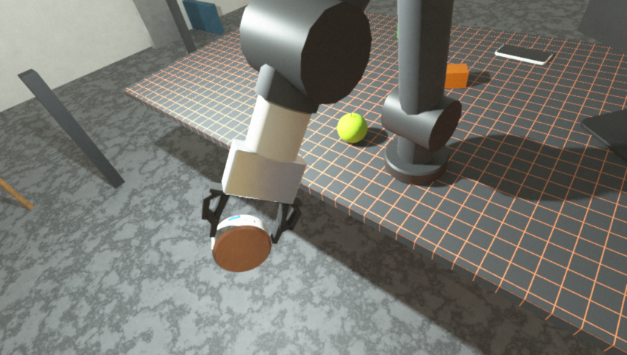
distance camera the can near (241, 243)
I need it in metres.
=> 0.464 metres.
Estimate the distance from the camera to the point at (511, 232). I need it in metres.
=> 0.600 metres.
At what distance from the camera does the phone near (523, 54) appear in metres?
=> 1.001 metres.
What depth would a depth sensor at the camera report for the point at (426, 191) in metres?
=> 0.695 metres.
